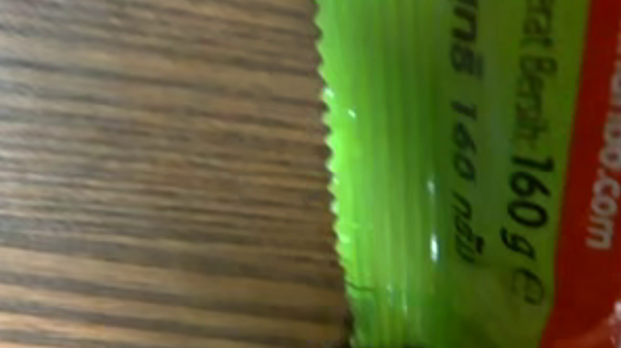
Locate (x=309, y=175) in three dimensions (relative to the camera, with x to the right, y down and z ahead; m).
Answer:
(0.000, 0.000, 0.084)

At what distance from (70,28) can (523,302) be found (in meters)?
0.060

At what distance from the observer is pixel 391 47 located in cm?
7.2

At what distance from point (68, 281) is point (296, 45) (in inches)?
1.62

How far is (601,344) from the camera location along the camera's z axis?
0.085m

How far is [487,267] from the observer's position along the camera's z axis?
0.266 feet

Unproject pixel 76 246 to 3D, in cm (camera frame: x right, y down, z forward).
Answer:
(-2.8, 0.9, 8.5)

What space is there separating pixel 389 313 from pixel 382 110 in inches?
1.07

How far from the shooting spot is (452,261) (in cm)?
8.2

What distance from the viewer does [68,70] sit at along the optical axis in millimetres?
74

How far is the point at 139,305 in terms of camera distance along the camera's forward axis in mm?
91

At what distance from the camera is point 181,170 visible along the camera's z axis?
8.1 cm

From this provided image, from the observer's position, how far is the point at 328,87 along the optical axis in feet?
0.252

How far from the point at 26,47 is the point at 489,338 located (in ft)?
0.207

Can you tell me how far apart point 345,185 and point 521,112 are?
0.88 inches

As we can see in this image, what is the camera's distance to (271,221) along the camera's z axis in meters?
0.087

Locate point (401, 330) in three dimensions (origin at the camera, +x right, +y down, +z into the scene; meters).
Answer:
(0.012, 0.020, 0.087)
